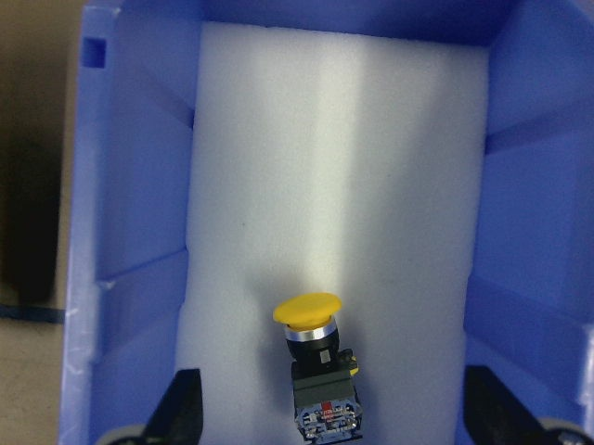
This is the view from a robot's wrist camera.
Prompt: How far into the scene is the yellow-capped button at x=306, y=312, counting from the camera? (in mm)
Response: 235

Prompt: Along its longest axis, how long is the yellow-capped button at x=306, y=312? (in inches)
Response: 1.5

